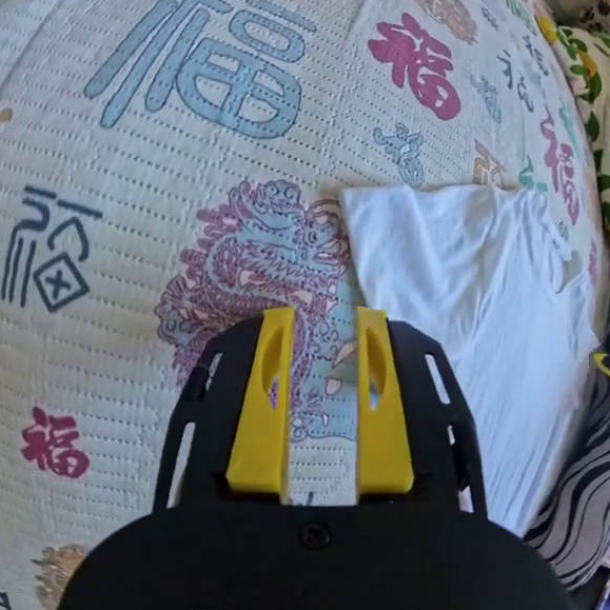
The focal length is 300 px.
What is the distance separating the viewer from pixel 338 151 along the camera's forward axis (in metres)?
0.188

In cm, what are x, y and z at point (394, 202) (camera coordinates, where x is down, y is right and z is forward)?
(-7.5, 6.5, 20.2)

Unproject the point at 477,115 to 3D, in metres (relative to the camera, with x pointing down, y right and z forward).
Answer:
(-0.214, 0.191, 0.255)

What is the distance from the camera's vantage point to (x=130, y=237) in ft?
0.459

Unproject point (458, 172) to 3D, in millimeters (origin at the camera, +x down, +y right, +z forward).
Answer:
(-127, 145, 240)

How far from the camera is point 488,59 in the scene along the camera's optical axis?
0.270m

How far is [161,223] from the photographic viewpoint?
14.7 centimetres

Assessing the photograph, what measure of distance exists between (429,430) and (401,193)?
0.183m

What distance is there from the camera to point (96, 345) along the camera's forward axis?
0.135 metres

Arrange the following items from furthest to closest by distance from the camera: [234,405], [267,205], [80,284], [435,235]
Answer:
[435,235]
[267,205]
[80,284]
[234,405]

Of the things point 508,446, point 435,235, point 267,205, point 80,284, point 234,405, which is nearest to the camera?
point 234,405

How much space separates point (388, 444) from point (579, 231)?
0.655 metres

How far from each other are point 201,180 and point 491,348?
0.305 metres

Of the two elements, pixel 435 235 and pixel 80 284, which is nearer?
pixel 80 284

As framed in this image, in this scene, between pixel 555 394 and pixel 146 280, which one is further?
pixel 555 394

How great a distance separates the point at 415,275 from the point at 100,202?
0.217 meters

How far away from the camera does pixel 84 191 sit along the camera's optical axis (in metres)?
0.126

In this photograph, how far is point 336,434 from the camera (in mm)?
200

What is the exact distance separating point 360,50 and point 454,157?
0.131 m

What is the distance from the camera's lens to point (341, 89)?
7.35 inches

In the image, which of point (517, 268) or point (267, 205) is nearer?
point (267, 205)

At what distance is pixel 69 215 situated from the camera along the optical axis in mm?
124

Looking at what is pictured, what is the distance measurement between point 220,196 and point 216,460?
0.140 meters
